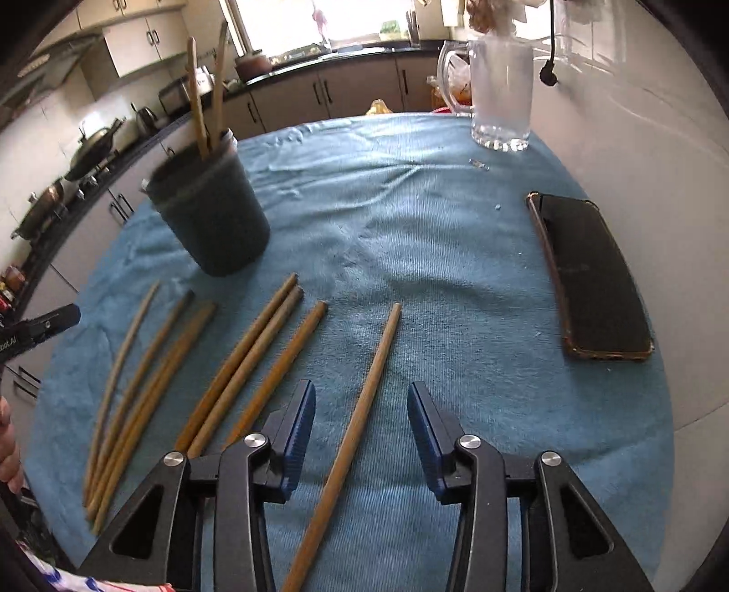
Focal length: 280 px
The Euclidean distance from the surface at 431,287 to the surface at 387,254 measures 4 cm.
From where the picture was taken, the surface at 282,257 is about 21 cm away.
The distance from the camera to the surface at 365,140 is 32 cm.
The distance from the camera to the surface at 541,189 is 22 cm.
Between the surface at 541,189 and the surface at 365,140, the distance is 23 cm.
